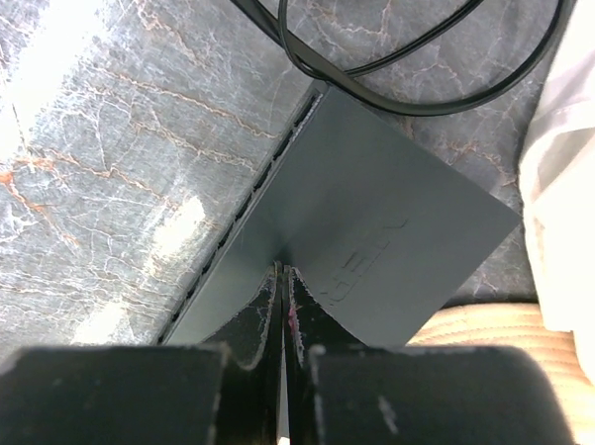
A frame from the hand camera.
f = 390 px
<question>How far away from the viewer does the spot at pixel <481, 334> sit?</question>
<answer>Looks like 7.9 inches.</answer>
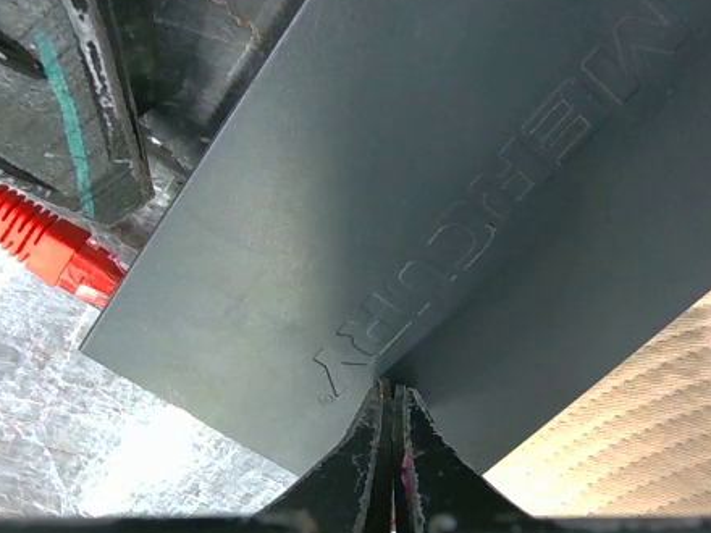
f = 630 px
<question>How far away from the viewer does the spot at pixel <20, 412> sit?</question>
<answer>Looks like 7.8 inches.</answer>
